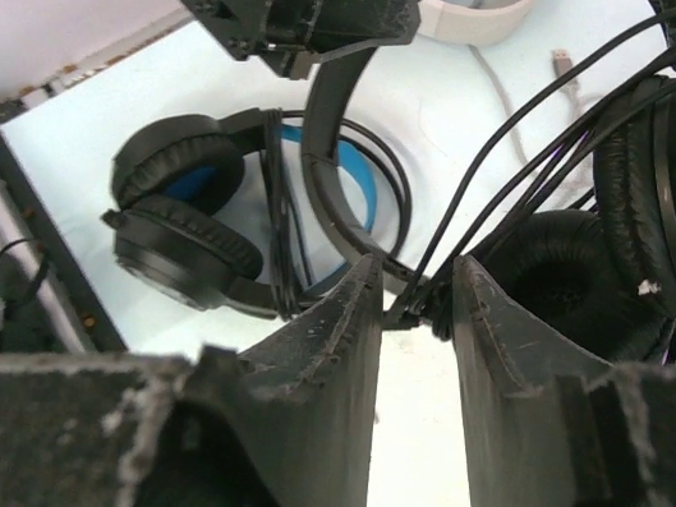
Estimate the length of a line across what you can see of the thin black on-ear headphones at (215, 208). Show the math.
Physical size ~ 15.1 cm
Edges: (187, 115), (247, 313)
Size in pixels = sqrt((247 - 187)**2 + (313 - 115)**2) = 207 px
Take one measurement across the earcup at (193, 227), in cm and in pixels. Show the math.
Physical size ~ 9.3 cm
Edges: (142, 198), (262, 267)
Size in pixels = sqrt((262 - 142)**2 + (267 - 198)**2) = 138 px
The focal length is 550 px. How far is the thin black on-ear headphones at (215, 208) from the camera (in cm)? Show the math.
Distance from the camera = focal length * physical size / size in pixels = 550 * 15.1 / 207 = 40.1 cm
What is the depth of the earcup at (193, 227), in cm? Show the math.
Distance from the camera = focal length * physical size / size in pixels = 550 * 9.3 / 138 = 37.1 cm
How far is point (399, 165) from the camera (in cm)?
45.5
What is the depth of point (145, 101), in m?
0.522
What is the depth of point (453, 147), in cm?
50.3
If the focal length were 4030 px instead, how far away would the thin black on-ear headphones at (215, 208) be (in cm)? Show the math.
Distance from the camera = focal length * physical size / size in pixels = 4030 * 15.1 / 207 = 294.0 cm
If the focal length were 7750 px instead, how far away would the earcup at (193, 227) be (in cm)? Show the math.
Distance from the camera = focal length * physical size / size in pixels = 7750 * 9.3 / 138 = 522.3 cm
